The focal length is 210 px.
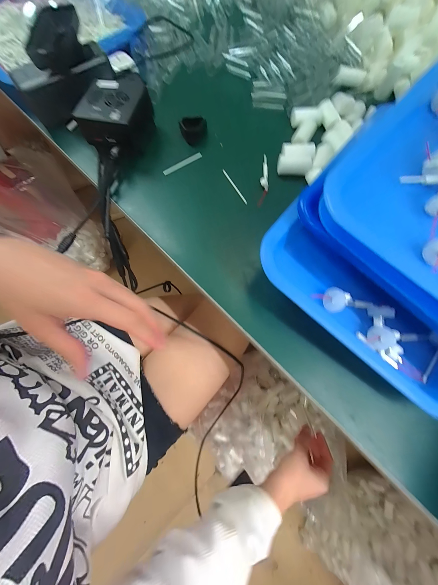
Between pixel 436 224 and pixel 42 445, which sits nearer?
pixel 436 224

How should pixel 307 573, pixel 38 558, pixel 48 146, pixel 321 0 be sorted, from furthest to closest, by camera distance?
pixel 307 573 > pixel 48 146 > pixel 321 0 > pixel 38 558

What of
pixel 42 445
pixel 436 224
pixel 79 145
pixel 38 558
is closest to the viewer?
pixel 38 558

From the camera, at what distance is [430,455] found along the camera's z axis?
200 millimetres

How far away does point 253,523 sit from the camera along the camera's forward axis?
0.263m

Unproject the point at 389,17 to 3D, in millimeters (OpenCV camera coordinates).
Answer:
(259, -415, 314)

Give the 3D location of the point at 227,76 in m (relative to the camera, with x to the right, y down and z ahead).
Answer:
(0.014, -0.353, 0.342)

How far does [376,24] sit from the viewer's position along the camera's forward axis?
1.016 ft

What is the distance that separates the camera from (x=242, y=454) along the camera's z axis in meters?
0.533

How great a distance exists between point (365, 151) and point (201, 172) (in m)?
0.218

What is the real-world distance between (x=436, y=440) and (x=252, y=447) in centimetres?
42.6

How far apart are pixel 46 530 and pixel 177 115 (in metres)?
0.463

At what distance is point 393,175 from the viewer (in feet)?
0.578

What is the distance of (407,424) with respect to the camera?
208mm

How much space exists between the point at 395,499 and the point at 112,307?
2.931 feet

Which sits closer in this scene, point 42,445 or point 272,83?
point 42,445

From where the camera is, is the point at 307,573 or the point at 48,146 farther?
the point at 307,573

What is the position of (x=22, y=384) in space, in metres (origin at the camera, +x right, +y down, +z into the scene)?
(-0.198, 0.093, 0.212)

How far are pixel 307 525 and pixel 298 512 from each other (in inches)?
2.32

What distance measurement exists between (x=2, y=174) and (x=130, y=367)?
0.860 metres

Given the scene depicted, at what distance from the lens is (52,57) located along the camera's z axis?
25.1 centimetres

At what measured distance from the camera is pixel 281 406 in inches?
21.71

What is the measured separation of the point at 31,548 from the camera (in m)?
0.142
